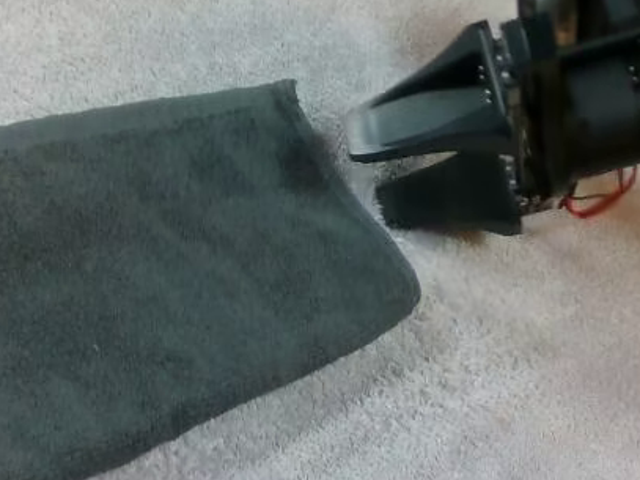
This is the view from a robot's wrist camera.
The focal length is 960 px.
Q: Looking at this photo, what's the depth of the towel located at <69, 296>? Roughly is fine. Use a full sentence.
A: In this image, the depth of the towel located at <69, 296> is roughly 15 inches.
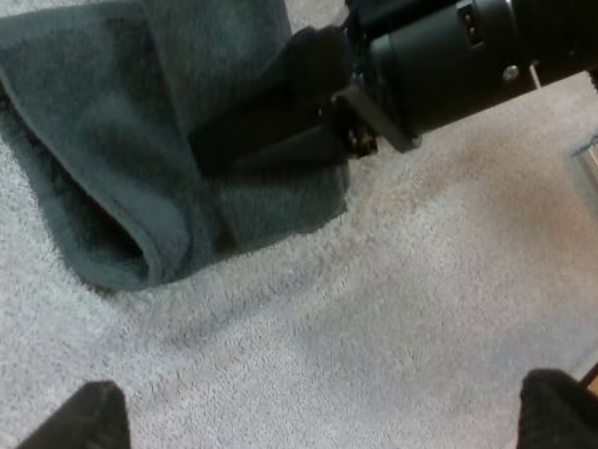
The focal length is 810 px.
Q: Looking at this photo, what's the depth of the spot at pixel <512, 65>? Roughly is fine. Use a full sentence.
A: In this image, the depth of the spot at pixel <512, 65> is roughly 11 inches.
